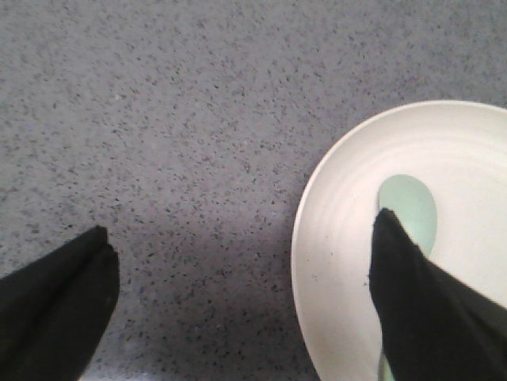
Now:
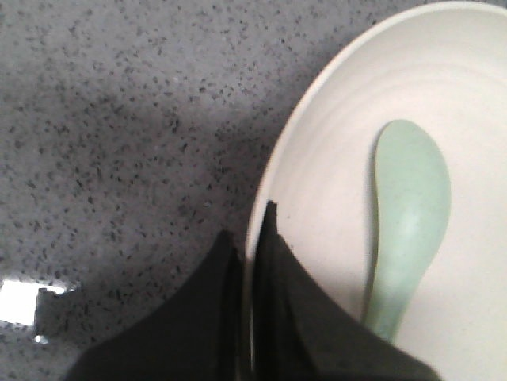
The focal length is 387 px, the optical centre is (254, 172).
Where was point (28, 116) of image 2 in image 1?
[164, 172]
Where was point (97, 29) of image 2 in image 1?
[197, 120]
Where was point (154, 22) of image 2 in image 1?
[228, 111]
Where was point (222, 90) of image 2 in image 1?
[274, 143]
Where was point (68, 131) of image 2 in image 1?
[186, 177]
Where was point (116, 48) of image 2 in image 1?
[209, 128]
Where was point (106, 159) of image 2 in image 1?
[209, 191]
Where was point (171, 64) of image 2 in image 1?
[241, 133]
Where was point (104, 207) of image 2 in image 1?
[211, 219]
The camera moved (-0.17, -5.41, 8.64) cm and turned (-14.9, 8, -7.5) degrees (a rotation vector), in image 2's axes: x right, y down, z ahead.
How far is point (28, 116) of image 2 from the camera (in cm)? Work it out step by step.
In image 1: (164, 172)
Lens distortion: small
With the camera's turn undone = (164, 172) rotated by (14.9, -8, 7.5) degrees = (107, 50)
Disparity in x = 107 - 28 = 79 px
Pixels from centre = 107 - 254 = -147 px
Depth = (focal length * move right - pixels from centre * move ahead) / disparity = (387 * (-0.17) - (-147) * 8.64) / 79 = (-65.79 - (-1270.08)) / 79 = 1204.29 / 79 = 15.2 cm
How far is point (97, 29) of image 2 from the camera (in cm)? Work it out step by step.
In image 1: (197, 120)
Lens distortion: small
With the camera's turn undone = (197, 120) rotated by (14.9, -8, 7.5) degrees = (149, -4)
Disparity in x = 149 - 97 = 52 px
Pixels from centre = 149 - 254 = -105 px
Depth = (focal length * move right - pixels from centre * move ahead) / disparity = (387 * (-0.17) - (-105) * 8.64) / 52 = (-65.79 - (-907.2)) / 52 = 841.41 / 52 = 16.2 cm
